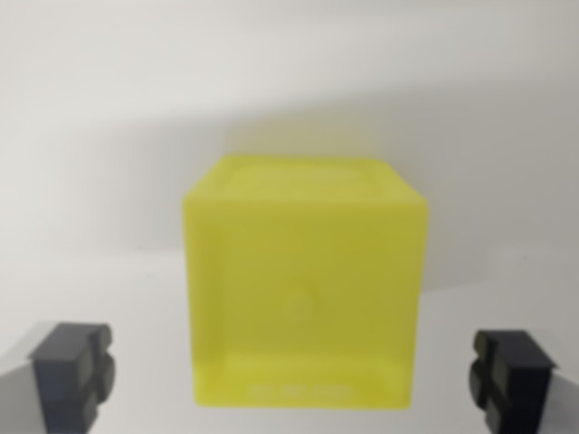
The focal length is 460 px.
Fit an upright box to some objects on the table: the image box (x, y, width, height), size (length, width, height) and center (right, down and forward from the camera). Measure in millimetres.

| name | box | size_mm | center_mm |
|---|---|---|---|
| yellow cube | [184, 156, 243, 253] | [54, 54, 53] | [4, 14, 133] |

